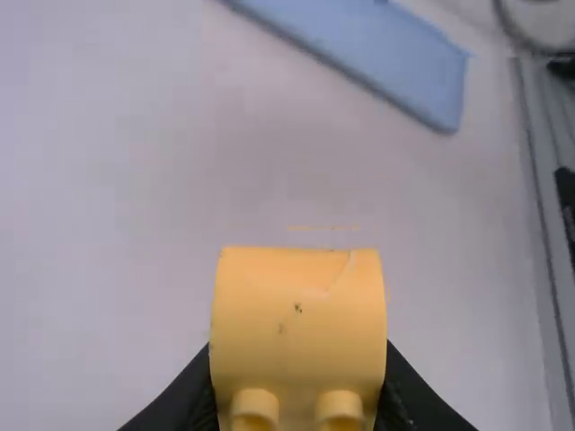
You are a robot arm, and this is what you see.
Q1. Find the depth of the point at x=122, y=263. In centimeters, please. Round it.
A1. That's 23 cm.

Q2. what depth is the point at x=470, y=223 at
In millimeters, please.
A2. 390 mm.

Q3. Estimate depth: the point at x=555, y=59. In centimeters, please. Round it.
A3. That's 65 cm.

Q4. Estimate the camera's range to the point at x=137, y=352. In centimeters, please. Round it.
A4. 20 cm, roughly.

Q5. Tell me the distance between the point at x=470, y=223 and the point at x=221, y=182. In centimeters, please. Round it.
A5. Approximately 28 cm.

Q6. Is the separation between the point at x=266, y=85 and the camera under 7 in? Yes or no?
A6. no

